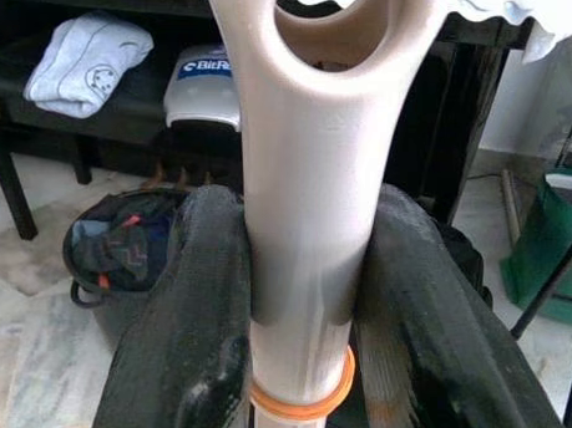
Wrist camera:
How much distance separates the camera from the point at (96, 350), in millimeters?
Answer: 1009 mm
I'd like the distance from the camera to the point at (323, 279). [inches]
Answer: 3.2 in
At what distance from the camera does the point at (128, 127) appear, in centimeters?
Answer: 91.6 cm
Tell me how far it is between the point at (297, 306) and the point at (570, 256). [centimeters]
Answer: 87.4 cm
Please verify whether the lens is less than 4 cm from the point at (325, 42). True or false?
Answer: False
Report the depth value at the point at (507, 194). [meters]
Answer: 1.426 m
